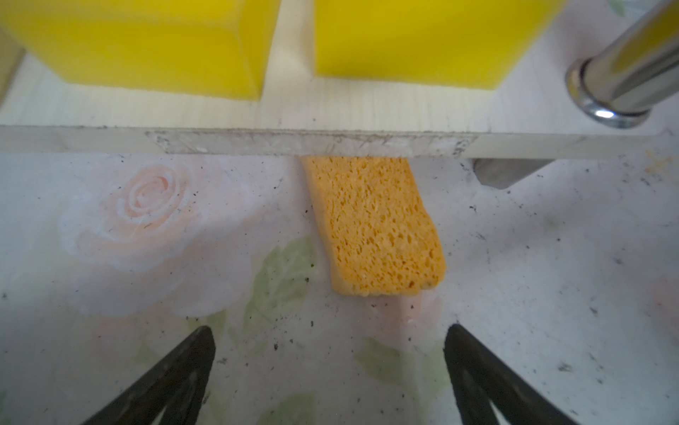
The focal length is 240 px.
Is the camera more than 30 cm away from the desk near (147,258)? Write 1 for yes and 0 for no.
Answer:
0
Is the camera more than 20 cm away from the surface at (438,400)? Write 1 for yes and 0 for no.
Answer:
0
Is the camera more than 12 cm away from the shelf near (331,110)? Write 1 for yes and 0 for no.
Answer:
0
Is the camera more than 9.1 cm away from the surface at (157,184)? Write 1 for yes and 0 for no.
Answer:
1
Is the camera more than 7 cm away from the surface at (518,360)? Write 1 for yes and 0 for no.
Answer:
1
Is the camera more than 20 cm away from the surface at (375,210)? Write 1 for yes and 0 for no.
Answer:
0
